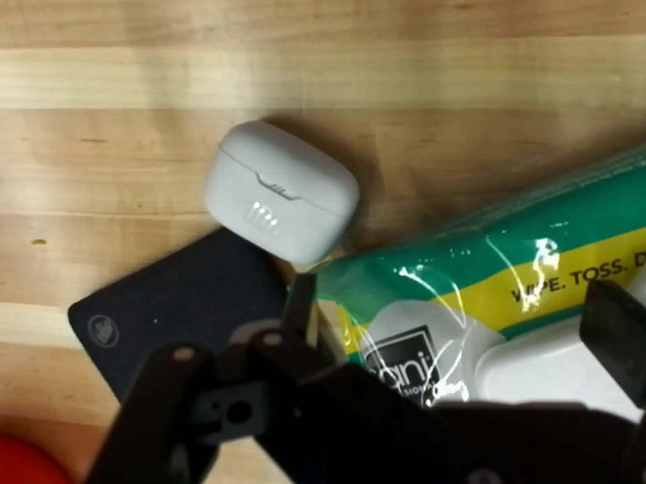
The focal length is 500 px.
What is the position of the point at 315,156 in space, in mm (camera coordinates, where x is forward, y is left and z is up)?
(204, 3, 35)

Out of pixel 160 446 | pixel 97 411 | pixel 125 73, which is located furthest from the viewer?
pixel 97 411

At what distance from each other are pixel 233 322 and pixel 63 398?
0.137m

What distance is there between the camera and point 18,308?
0.293 m

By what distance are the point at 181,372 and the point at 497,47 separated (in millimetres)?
167

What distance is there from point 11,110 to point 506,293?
24.3 centimetres

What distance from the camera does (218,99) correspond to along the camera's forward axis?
0.226 metres

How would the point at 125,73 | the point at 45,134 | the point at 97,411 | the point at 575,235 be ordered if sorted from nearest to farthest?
the point at 575,235, the point at 125,73, the point at 45,134, the point at 97,411

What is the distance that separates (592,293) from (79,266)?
245 mm

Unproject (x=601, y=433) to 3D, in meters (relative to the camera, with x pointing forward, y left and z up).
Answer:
(0.086, -0.050, -0.035)

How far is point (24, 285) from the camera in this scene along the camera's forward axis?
0.286 metres

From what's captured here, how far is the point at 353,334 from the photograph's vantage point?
0.186 metres

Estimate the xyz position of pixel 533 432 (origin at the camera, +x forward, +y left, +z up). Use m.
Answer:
(0.087, -0.038, -0.034)

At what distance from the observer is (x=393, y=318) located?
0.176m

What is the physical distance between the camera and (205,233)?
0.249 metres

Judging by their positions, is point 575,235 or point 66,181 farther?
point 66,181

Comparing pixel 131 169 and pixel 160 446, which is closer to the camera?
pixel 160 446

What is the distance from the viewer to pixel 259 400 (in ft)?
0.375

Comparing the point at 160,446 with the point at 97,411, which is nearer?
the point at 160,446

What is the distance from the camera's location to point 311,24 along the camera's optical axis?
8.11 inches

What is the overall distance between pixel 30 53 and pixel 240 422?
0.213 metres

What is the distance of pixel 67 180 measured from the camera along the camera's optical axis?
25.9 cm

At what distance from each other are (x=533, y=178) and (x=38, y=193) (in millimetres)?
241
